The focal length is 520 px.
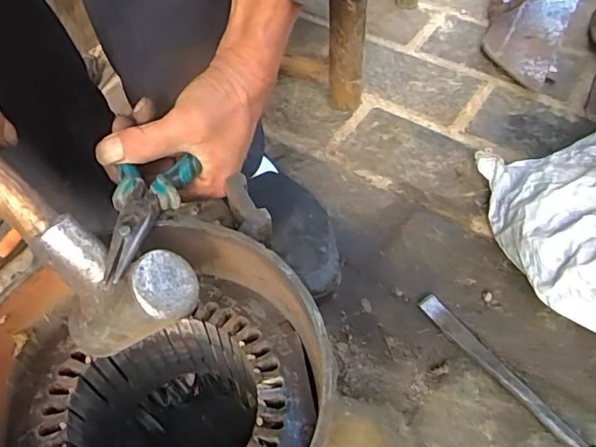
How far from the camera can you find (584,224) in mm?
467

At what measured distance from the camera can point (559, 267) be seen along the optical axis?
0.471m

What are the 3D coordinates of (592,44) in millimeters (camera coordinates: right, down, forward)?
(451, -273, 785)

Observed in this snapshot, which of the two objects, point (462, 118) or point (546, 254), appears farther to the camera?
point (462, 118)

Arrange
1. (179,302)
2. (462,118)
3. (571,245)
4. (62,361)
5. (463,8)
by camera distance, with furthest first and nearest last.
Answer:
(463,8)
(462,118)
(571,245)
(62,361)
(179,302)

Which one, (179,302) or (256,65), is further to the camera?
(256,65)

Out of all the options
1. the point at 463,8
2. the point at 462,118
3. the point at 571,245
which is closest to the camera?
the point at 571,245

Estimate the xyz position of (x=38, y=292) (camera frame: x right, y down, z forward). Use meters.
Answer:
(-0.158, 0.042, 0.318)

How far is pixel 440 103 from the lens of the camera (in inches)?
28.63

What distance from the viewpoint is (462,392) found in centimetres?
48.2

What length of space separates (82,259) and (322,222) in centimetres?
32.3

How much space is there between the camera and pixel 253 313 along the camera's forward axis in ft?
1.157

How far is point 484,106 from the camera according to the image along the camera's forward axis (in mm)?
720

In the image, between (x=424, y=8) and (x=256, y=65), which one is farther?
(x=424, y=8)

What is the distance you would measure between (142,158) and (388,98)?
1.563 ft

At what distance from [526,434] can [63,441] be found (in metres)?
0.380

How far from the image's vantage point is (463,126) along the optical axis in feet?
2.284

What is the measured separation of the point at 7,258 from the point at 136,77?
1.050ft

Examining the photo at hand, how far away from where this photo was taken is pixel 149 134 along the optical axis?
33.9 centimetres

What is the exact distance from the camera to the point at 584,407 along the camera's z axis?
0.469 m

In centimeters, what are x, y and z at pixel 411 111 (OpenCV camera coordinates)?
(15.8, -15.7, 72.1)

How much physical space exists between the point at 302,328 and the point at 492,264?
12.61 inches

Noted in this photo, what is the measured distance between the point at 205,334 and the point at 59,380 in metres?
0.095
